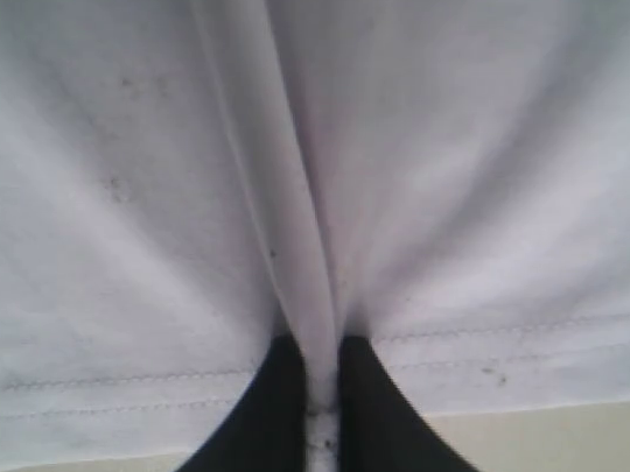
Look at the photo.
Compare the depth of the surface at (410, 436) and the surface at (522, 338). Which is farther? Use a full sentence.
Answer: Of the pair the surface at (410, 436) and the surface at (522, 338), the one farther out is the surface at (522, 338).
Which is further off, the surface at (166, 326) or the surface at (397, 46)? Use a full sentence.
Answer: Looking at the surface at (166, 326) and the surface at (397, 46), the one further back is the surface at (166, 326).
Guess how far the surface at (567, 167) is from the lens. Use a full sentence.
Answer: From the lens, the surface at (567, 167) is about 10.6 cm away.
